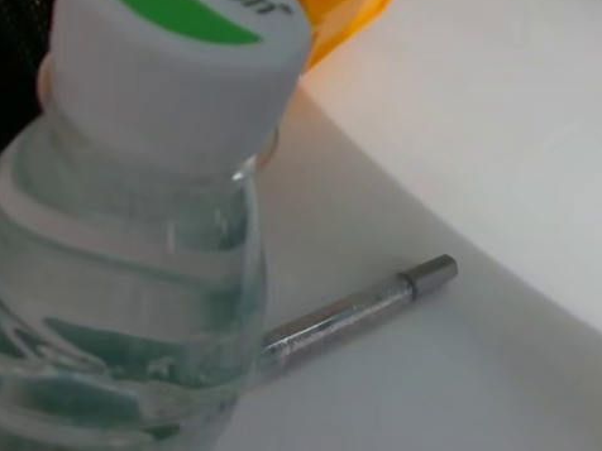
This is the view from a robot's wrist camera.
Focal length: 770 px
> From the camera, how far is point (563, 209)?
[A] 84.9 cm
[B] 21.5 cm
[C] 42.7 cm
C
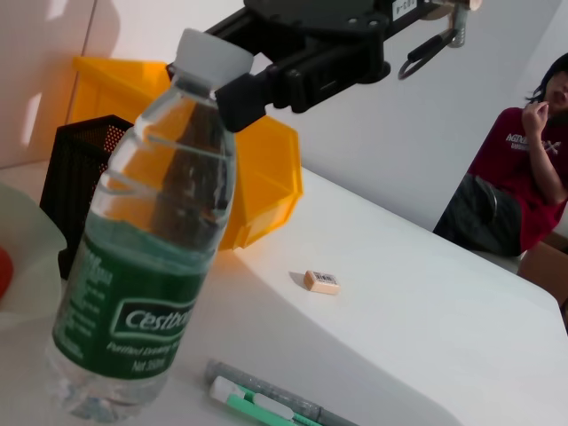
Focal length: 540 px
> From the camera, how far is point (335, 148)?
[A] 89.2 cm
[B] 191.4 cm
A
